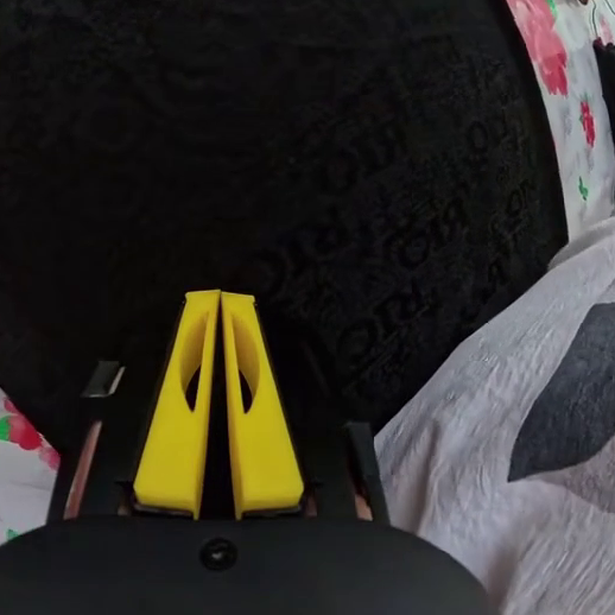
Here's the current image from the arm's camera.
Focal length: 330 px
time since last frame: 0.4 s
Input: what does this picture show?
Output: a gripper with two yellow fingers is over a black piece of fabric with raised lettering, with floral-print cloth and a grey and white fabric around it.
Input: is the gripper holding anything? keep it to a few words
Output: nothing visible between the fingers
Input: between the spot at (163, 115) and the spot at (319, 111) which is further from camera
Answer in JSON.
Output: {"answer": "spot at (319, 111)"}
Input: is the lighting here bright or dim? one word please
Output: dim
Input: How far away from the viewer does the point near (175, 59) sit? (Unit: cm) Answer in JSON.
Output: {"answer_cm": 13.1}
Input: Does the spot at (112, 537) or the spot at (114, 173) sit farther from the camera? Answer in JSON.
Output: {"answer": "spot at (114, 173)"}
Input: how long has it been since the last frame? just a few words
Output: 0.4 s
